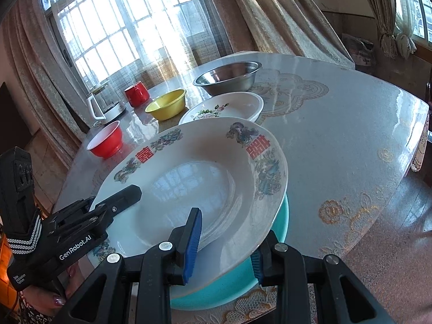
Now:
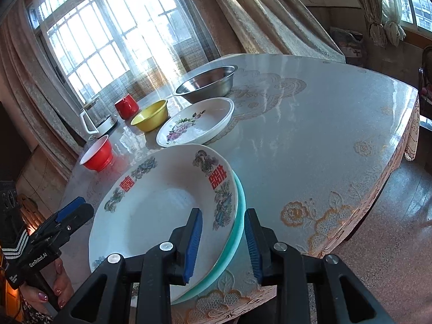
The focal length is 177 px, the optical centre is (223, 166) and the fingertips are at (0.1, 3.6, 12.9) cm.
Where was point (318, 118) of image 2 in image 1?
[343, 123]
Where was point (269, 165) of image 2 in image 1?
[302, 165]
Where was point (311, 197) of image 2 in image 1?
[345, 197]
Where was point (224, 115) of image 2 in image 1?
[254, 110]
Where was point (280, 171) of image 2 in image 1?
[313, 170]
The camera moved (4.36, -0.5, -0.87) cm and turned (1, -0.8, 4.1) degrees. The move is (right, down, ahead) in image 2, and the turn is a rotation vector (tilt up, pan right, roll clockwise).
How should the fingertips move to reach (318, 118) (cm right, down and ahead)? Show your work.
Match in image 1: (343, 123)
Lens distortion: too large to triangulate
Depth by eye ~ 22.9 cm
Right of the camera ~ 14.3 cm
Down from the camera ~ -7.2 cm
Offset = (right, down, depth) - fingertips = (14.3, -7.2, 22.9) - (0.1, 3.6, 12.9) = (14.2, -10.8, 10.0) cm
Would the fingertips close on that exact spot? no
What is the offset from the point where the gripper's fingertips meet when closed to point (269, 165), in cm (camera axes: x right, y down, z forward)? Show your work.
Match in image 1: (302, 165)
Lens distortion: too large to triangulate
Depth by eye ~ 20.2 cm
Right of the camera = (x - centre x) * depth / focal length = (269 - 223) * 20.2 / 177 = 5.2 cm
Down from the camera = (y - centre y) * depth / focal length = (165 - 166) * 20.2 / 177 = -0.1 cm
Offset = (right, down, depth) - fingertips = (5.2, -0.1, 20.2) - (0.1, 3.6, 12.9) = (5.1, -3.7, 7.3) cm
Would the fingertips close on that exact spot? no
